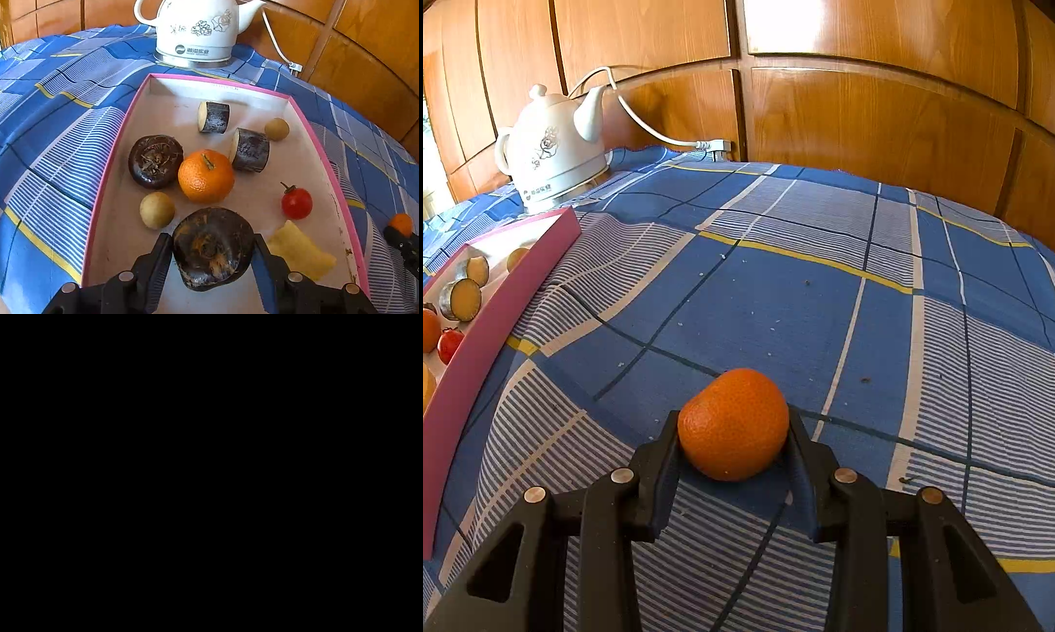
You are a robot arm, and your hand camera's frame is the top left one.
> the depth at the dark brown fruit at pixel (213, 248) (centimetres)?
about 10.2 centimetres
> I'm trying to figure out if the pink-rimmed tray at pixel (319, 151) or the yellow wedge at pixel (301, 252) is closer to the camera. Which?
the yellow wedge
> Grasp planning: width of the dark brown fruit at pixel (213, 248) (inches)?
about 1.8 inches
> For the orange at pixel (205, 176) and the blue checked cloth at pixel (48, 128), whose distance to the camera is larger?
the blue checked cloth
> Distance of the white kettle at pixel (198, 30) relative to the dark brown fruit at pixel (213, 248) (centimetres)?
about 31.7 centimetres
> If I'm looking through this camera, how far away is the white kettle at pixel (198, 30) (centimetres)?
about 24.8 centimetres
